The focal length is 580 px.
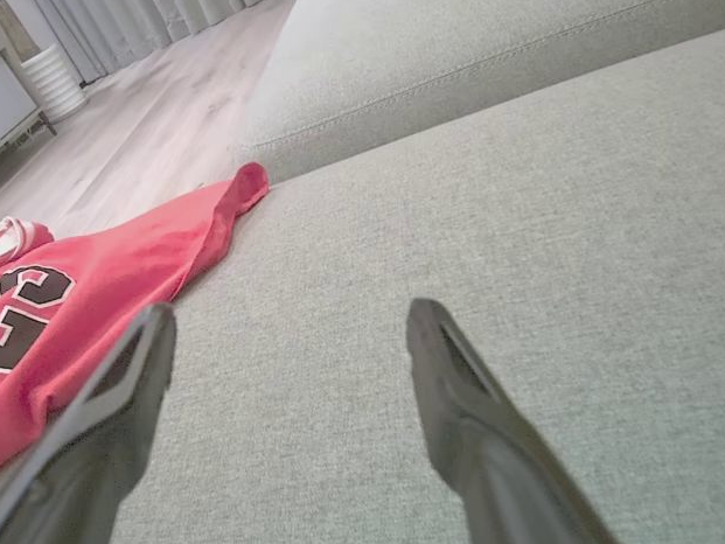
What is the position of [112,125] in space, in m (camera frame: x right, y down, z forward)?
(-1.137, -0.672, 2.499)

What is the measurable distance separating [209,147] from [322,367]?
5.328 feet

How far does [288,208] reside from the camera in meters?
0.38

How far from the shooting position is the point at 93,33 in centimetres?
361.3

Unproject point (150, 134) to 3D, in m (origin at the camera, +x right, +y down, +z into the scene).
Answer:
(-0.814, -0.529, 2.121)

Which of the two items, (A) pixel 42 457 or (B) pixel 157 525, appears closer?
(A) pixel 42 457

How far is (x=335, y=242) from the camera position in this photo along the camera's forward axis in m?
0.32

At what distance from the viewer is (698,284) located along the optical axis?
0.701 ft

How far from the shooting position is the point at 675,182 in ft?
0.85

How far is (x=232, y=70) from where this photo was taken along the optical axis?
7.871ft

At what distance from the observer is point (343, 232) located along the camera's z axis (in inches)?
12.67

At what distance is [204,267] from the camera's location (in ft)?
1.13

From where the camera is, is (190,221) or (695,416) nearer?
(695,416)

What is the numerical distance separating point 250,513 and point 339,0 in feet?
2.76

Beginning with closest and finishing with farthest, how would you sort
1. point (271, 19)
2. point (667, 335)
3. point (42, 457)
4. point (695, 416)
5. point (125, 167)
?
point (42, 457) < point (695, 416) < point (667, 335) < point (125, 167) < point (271, 19)

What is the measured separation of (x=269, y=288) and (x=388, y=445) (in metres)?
0.12

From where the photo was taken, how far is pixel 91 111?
116.91 inches

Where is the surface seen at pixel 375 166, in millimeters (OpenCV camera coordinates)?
(8, -70, 383)

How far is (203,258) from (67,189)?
1962 millimetres

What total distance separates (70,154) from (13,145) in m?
0.93

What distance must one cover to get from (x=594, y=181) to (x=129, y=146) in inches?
85.33

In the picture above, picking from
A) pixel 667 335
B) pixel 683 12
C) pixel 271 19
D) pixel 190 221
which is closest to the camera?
pixel 667 335
